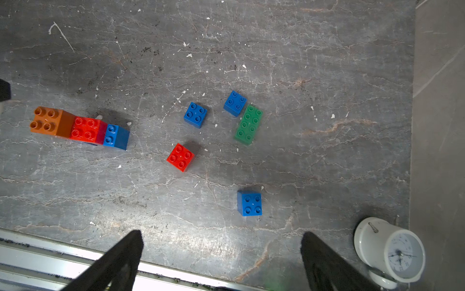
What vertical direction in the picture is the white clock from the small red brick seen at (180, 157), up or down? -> Down.
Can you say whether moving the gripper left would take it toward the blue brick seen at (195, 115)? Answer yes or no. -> Yes.
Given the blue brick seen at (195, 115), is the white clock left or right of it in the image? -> Right.
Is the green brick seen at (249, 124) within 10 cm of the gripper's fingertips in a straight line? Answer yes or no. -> No.
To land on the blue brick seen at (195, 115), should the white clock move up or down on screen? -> Up.
